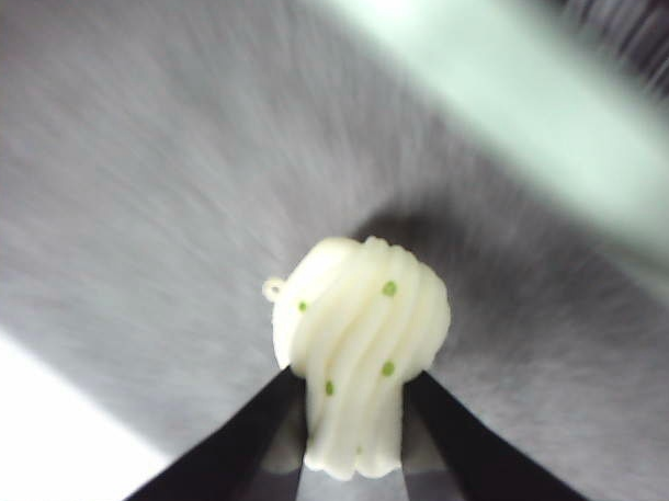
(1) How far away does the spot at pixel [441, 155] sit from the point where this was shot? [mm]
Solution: 138
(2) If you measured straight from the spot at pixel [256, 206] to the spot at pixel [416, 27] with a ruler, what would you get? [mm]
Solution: 67
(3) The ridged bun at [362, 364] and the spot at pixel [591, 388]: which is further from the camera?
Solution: spot at pixel [591, 388]
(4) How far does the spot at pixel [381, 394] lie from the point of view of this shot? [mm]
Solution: 102
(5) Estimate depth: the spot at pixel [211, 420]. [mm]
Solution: 166
